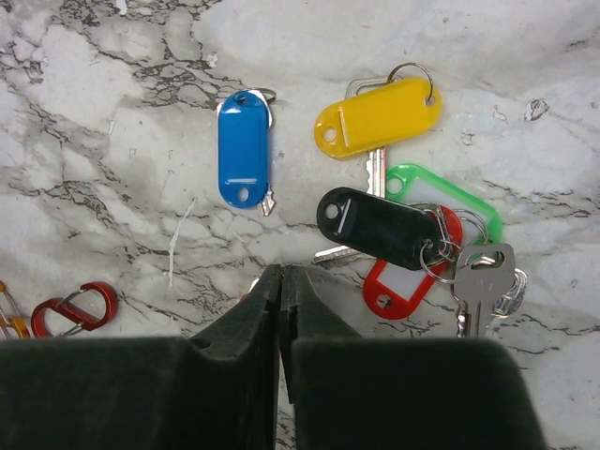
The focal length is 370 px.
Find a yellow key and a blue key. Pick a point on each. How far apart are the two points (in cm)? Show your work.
Yellow key: at (377, 116), depth ≈ 13.9 cm
Blue key: at (244, 150), depth ≈ 15.4 cm
Offset in the image plane ≈ 5.3 cm
Depth offset = 15.4 − 13.9 = 1.5 cm
Distance = √(offset in the image plane² + depth offset²) = √(5.3² + 1.5²) = 5.5 cm
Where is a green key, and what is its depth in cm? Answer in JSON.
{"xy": [441, 195], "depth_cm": 13.8}
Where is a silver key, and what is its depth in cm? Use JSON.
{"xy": [484, 274], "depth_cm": 12.9}
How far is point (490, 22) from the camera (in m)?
0.134
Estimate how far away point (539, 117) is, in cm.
13.1
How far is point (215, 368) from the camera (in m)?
0.042
